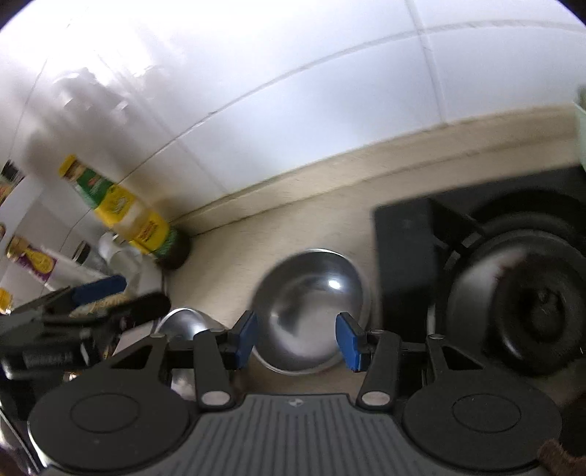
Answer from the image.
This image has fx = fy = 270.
- camera depth of the point at x=152, y=284: 15.7 inches
- camera depth of the point at x=319, y=29: 8.0 inches
- camera depth of the point at x=158, y=373: 2.5 inches
- camera depth of the point at x=166, y=188: 15.7 inches
- camera depth of the point at x=480, y=152: 10.8 inches
